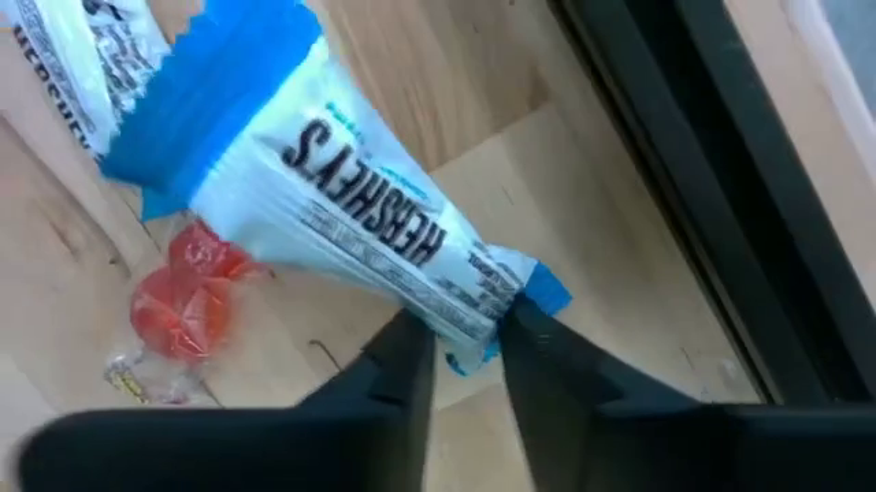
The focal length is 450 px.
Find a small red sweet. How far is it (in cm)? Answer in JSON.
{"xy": [185, 301], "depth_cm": 11.3}
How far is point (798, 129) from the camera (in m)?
0.081
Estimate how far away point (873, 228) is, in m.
0.084
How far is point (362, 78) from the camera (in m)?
0.098
